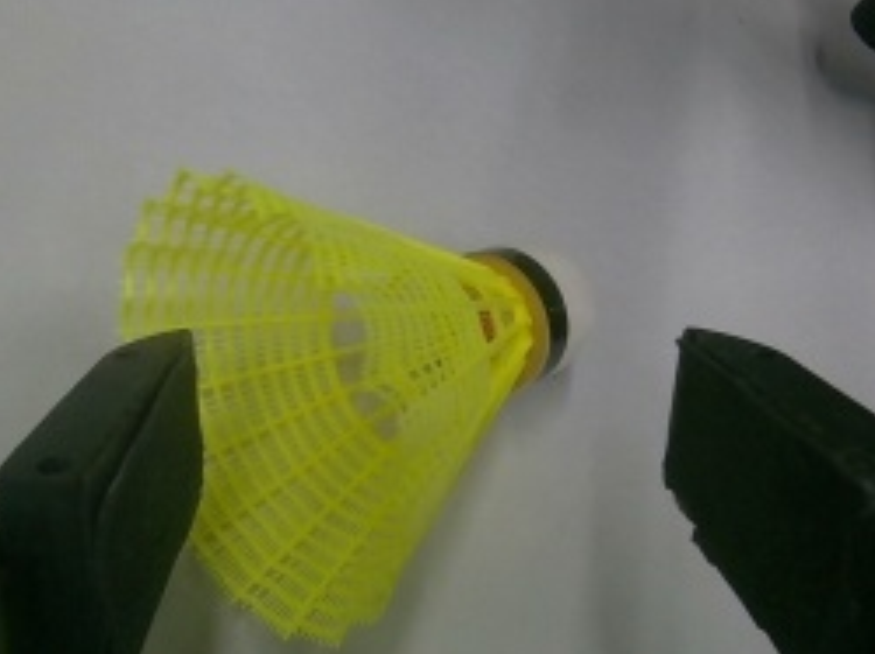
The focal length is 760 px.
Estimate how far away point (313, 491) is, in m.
0.13
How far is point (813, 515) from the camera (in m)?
0.07
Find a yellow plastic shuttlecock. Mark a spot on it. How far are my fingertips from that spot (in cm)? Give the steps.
Where the fingertips would meet: pixel (430, 379), depth ≈ 11.2 cm
Yellow plastic shuttlecock: pixel (271, 288), depth ≈ 12.7 cm
Forward = object depth - fingertip depth = 12.7 - 11.2 = 1.5 cm
Right of the fingertips ≈ -2.5 cm
Down from the fingertips ≈ -1.4 cm
Distance = √(forward² + right² + down²) = √(1.5² + (-2.5)² + (-1.4)²) = 3.2 cm
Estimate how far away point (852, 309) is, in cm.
18.6
